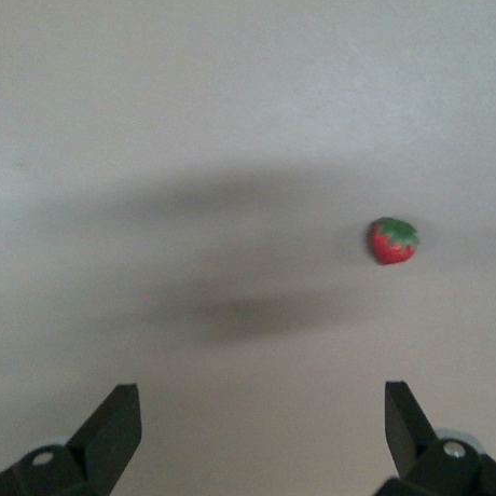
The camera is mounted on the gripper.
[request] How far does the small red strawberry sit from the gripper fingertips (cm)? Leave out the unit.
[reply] 16.2
